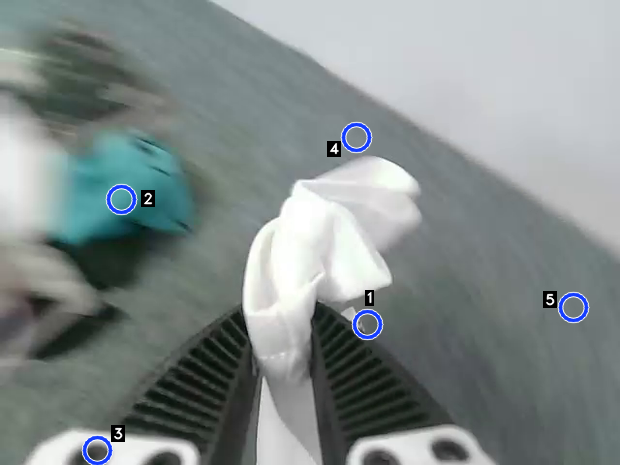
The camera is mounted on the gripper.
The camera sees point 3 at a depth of 2.8 in.
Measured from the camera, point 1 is 14.8 in away.
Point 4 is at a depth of 18.7 in.
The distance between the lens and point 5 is 15.5 in.
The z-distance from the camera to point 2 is 15.2 in.
